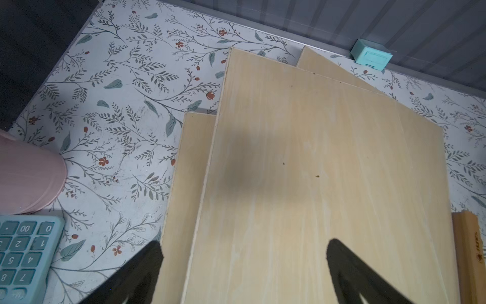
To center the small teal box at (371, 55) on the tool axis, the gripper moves 0.259m right and 0.096m up.
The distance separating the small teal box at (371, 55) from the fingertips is 0.426m.
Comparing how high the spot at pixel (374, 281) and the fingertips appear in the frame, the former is lower.
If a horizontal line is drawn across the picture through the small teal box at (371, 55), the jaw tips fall below it.
